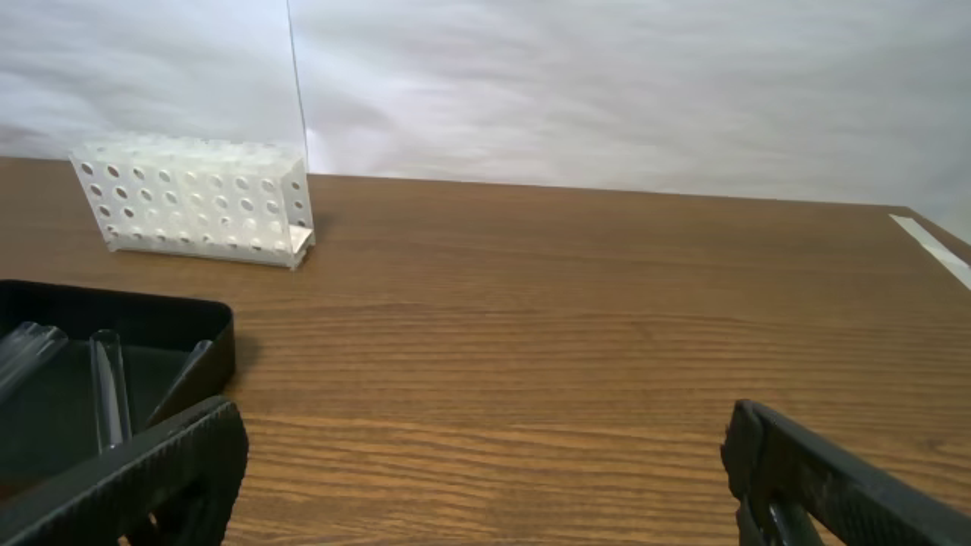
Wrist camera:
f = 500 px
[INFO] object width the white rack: 104mm
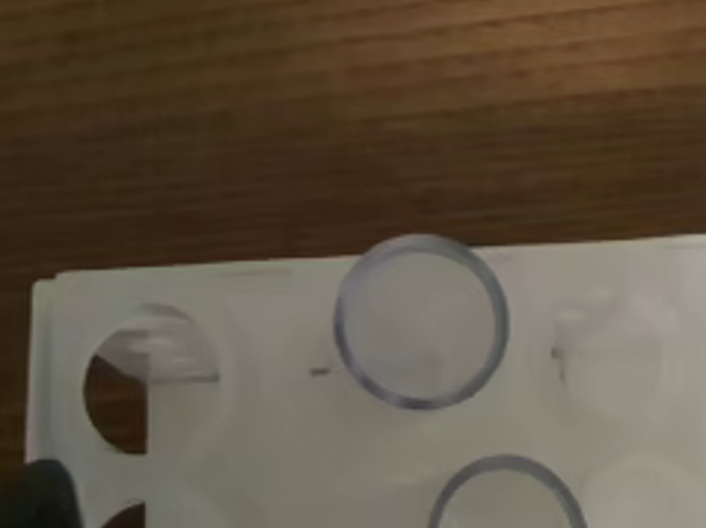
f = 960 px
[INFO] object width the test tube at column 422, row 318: 24mm
